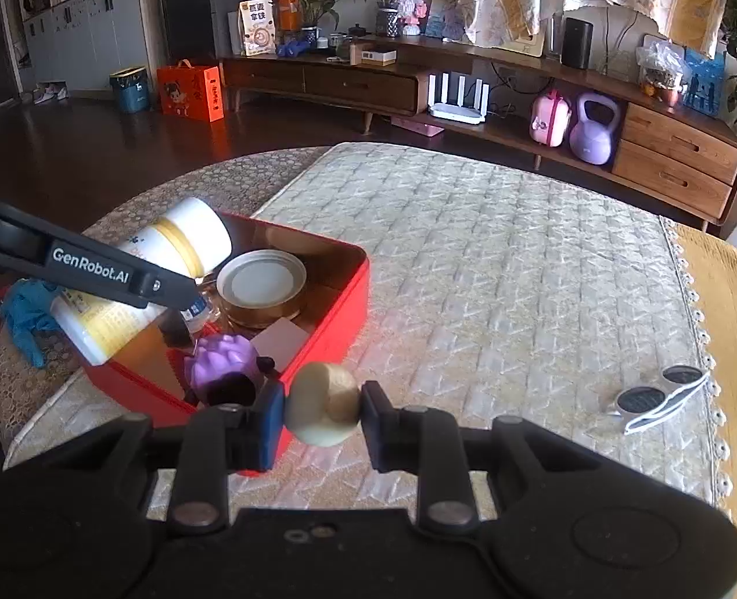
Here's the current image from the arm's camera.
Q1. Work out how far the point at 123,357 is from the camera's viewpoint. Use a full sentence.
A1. By my estimate, the point at 123,357 is 315 mm from the camera.

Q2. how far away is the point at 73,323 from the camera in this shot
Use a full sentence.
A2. Relative to the camera, the point at 73,323 sits at a depth of 174 mm.

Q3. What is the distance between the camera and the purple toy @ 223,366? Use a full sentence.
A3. Measured from the camera, the purple toy @ 223,366 is 260 mm away.

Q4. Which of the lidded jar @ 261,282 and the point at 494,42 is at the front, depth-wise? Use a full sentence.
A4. Between the lidded jar @ 261,282 and the point at 494,42, the one more in the foreground is the lidded jar @ 261,282.

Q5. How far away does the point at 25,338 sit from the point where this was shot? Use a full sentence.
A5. Seen from the camera, the point at 25,338 lies at a depth of 311 mm.

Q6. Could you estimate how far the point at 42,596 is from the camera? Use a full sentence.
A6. Seen from the camera, the point at 42,596 lies at a depth of 31 mm.

